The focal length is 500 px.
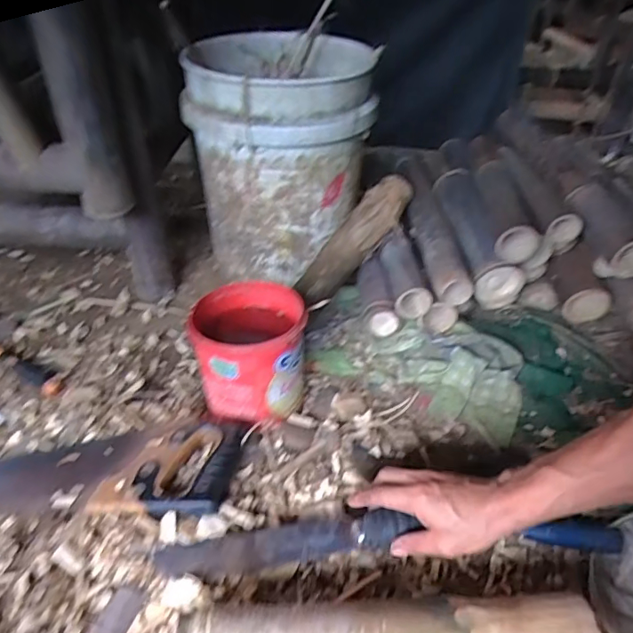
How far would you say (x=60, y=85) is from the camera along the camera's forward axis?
57.9 centimetres

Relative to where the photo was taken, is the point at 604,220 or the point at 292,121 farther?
the point at 604,220

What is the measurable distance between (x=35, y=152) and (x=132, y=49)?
0.285 metres

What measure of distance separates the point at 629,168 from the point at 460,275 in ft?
2.247

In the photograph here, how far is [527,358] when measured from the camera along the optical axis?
2.499 feet

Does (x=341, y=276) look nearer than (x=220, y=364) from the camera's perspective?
No

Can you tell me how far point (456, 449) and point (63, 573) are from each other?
0.464 metres

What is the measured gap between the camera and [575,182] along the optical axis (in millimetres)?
837

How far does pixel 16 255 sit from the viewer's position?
3.241 ft

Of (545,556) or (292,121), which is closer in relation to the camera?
(545,556)

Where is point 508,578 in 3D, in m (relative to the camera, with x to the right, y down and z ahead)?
(0.202, 0.274, 0.522)

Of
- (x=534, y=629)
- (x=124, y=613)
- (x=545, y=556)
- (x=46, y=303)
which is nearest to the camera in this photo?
(x=534, y=629)

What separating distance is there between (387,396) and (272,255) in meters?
0.301

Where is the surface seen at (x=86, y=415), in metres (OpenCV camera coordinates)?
(-0.296, 0.128, 0.641)

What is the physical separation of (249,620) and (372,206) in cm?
63.2

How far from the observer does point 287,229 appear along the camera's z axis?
2.607ft

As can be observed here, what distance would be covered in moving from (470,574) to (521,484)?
0.153 m

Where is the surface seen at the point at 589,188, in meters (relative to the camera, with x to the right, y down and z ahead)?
(0.453, -0.211, 0.825)

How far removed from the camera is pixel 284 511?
554 mm

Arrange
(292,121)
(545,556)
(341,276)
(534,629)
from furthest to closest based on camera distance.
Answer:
(341,276), (292,121), (545,556), (534,629)

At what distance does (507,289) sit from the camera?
76.7cm

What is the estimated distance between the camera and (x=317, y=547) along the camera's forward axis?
0.504 m

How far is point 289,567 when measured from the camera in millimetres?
499
